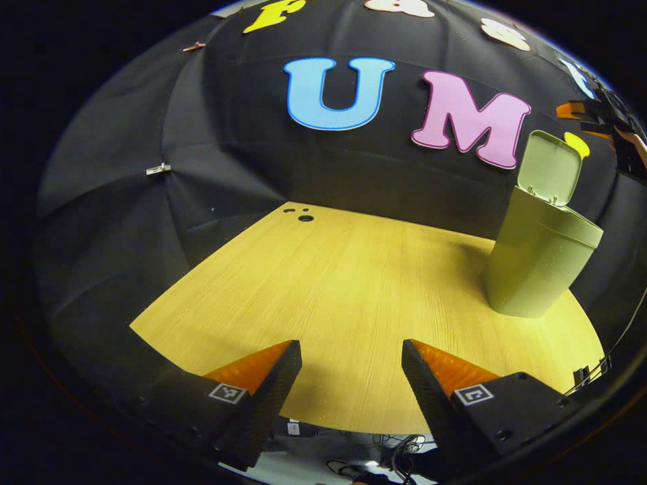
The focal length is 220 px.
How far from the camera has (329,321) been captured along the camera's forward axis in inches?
13.84

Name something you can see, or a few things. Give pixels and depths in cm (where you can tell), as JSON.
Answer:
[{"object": "pale green bin", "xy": [540, 266]}, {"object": "wooden table", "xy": [333, 289], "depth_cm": 43.1}]

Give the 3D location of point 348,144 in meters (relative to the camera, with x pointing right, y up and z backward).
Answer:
(0.069, 0.352, -0.614)

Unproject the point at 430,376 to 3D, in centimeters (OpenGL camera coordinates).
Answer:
(5.5, -8.2, -8.3)

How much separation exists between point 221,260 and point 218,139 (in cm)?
55.2

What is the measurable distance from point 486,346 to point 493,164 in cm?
58.4

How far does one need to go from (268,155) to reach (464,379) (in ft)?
2.690

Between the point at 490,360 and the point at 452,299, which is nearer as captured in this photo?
the point at 490,360

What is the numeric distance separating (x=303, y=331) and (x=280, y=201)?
2.095ft

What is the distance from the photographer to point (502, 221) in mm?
551

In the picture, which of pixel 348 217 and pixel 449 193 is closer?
pixel 449 193

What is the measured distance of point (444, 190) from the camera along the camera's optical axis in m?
0.608

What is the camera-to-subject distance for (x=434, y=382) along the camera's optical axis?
7.7cm

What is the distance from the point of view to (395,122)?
52.4cm

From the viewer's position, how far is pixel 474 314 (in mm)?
346

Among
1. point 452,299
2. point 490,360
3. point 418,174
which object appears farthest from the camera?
point 418,174

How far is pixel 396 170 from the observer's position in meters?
0.623

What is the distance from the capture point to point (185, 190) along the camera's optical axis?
66.6 cm
